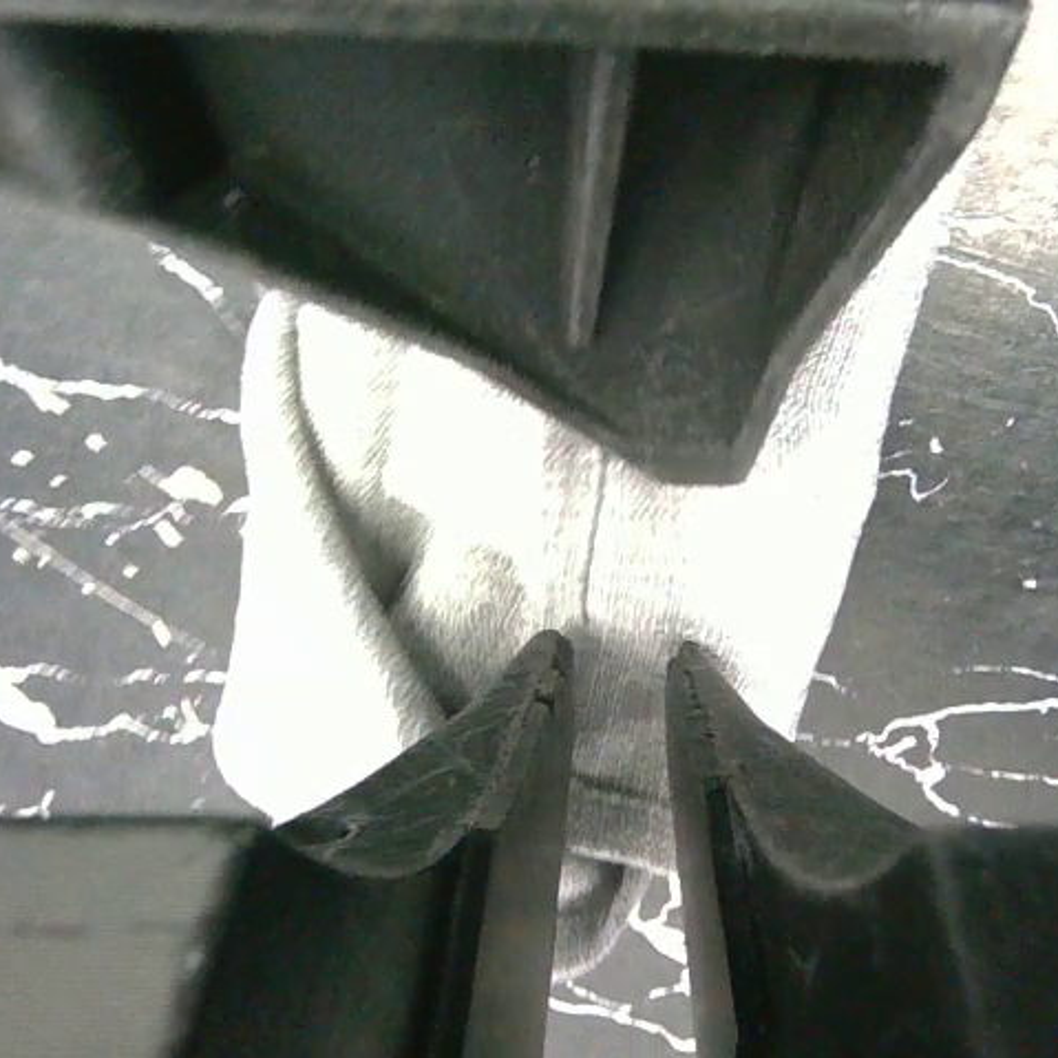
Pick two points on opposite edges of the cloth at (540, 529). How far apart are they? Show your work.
Physical size ≈ 9.9 cm
Edges: (245, 451), (836, 608)
Size in pixels = √((836 - 245)² + (608 - 451)²) = 611 px
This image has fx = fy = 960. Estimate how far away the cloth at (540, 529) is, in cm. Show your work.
Distance = focal length × physical size / size in pixels = 960 × 9.9 / 611 = 15.6 cm
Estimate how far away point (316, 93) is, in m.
0.073
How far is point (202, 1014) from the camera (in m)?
0.035
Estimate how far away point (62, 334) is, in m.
0.154
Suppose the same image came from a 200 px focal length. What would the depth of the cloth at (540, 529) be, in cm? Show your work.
Distance = focal length × physical size / size in pixels = 200 × 9.9 / 611 = 3.2 cm
